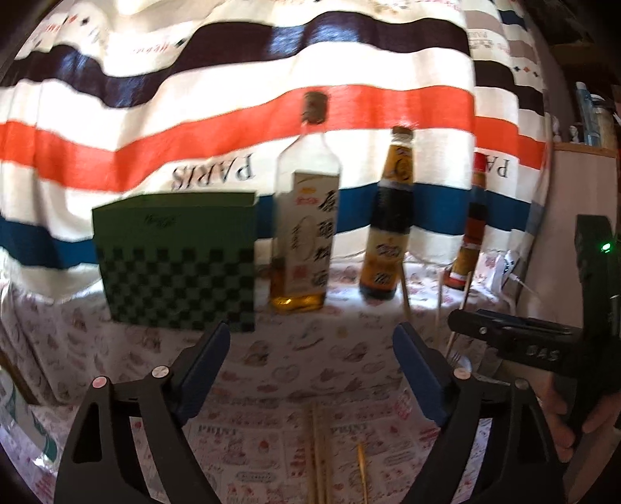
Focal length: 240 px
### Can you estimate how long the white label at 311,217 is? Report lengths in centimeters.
13.6

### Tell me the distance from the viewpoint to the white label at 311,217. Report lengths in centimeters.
24.5

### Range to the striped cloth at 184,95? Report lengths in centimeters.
19.8

